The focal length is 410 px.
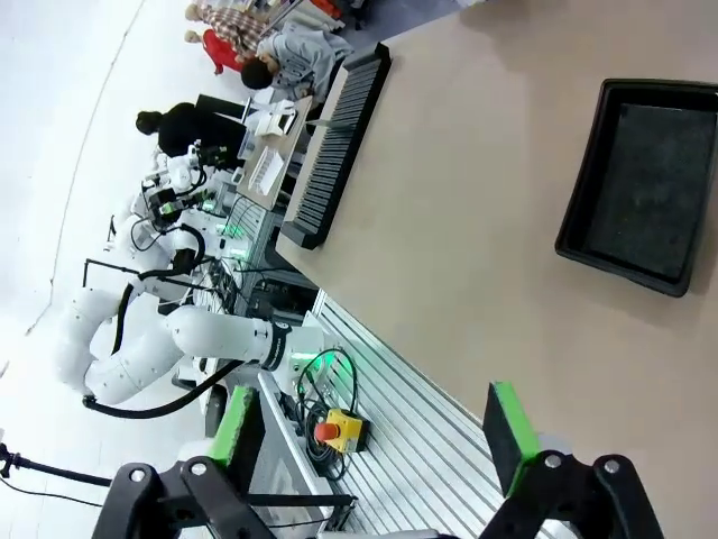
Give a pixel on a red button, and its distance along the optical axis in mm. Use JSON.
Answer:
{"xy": [329, 429], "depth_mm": 790}

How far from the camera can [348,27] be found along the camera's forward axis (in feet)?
12.451

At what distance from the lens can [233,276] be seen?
2.076 meters

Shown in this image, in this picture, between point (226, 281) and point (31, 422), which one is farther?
point (31, 422)

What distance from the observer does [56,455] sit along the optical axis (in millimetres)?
2495

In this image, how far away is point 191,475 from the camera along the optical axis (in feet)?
0.342

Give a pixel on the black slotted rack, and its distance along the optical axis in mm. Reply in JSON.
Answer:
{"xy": [342, 134], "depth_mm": 871}

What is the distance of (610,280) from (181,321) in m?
0.855

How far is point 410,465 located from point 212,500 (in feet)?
2.186

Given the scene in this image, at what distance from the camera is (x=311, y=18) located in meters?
3.923

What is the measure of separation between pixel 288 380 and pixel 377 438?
32.3 cm

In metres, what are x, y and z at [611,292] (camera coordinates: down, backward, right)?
(0.013, -0.311, 0.223)

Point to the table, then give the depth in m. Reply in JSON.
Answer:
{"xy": [471, 226], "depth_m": 0.491}

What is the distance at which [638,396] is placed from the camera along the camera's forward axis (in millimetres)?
264

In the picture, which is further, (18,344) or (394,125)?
(18,344)

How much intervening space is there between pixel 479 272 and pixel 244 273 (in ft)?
5.615

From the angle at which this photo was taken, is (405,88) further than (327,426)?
No

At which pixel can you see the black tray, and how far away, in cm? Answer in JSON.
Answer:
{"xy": [661, 180], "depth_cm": 27.6}

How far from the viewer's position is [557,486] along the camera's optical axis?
9.3cm

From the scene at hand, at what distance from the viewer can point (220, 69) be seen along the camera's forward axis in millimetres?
4379

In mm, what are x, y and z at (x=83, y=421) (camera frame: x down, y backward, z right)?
(1369, -3037, -2654)
